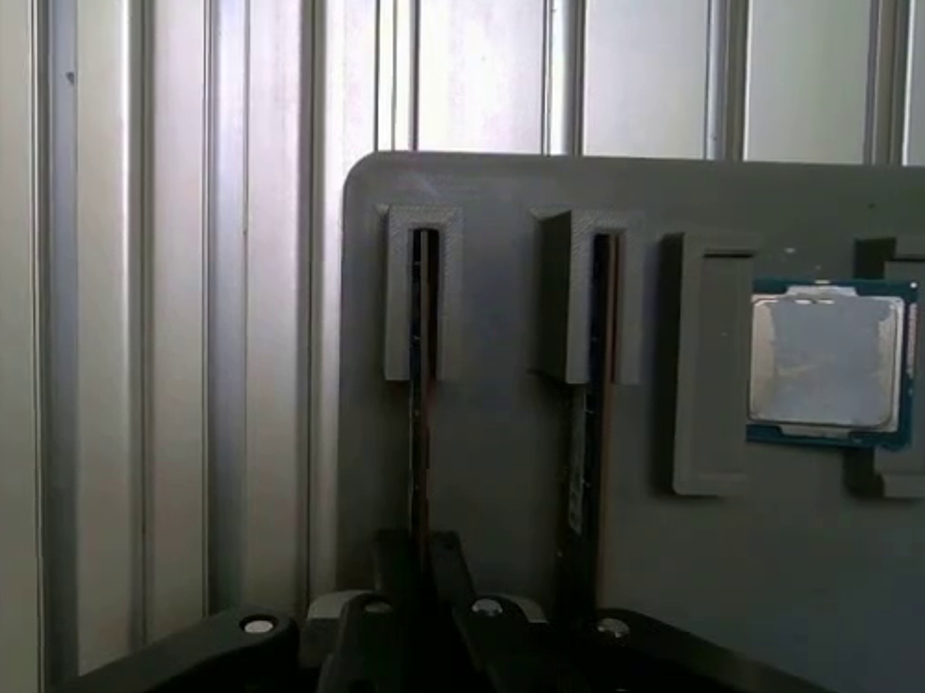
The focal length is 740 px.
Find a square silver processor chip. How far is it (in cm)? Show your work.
Location: (827, 343)
Edge pixels: (825, 438), (832, 284)
Span in the image = sqrt((832 - 825)^2 + (438 - 284)^2) = 154 px
Actual span: about 3.4 cm
Distance = focal length * actual span / span in the image = 740 * 3.4 / 154 = 16.3 cm
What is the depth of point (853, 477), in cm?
17.0
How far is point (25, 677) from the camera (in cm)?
17.5
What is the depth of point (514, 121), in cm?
17.1
